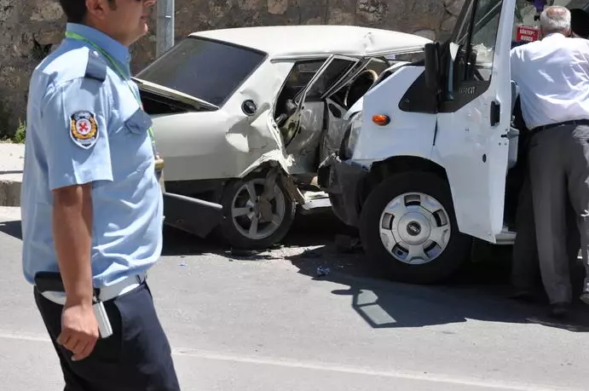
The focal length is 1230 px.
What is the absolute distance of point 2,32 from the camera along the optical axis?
13.0 meters

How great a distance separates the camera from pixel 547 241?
7251 millimetres

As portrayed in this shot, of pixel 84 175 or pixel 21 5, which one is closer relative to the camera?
pixel 84 175

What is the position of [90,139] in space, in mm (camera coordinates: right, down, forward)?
(-468, -129, 2814)

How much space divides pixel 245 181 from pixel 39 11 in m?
5.14

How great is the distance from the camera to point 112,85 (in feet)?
9.56

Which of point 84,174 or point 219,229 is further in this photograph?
point 219,229

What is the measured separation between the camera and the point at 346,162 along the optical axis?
8177 millimetres

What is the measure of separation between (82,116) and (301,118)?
6.24 metres

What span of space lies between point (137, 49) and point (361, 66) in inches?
164

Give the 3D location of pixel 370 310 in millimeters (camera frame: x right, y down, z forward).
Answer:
(447, 679, 7270)

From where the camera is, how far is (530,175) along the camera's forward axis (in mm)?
7368

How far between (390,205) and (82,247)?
17.2 feet

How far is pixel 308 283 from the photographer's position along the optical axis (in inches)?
315

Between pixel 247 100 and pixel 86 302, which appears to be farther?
pixel 247 100

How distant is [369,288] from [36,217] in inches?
199

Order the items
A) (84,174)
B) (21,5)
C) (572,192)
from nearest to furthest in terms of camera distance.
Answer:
(84,174), (572,192), (21,5)

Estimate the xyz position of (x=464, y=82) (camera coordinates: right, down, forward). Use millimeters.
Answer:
(1026, -686, 7525)

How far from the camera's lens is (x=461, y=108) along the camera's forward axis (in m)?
7.54

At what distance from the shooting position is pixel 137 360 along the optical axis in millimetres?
2945

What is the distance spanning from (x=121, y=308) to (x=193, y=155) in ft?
18.4

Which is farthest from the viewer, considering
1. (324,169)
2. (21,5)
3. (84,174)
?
(21,5)

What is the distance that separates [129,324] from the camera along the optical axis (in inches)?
116
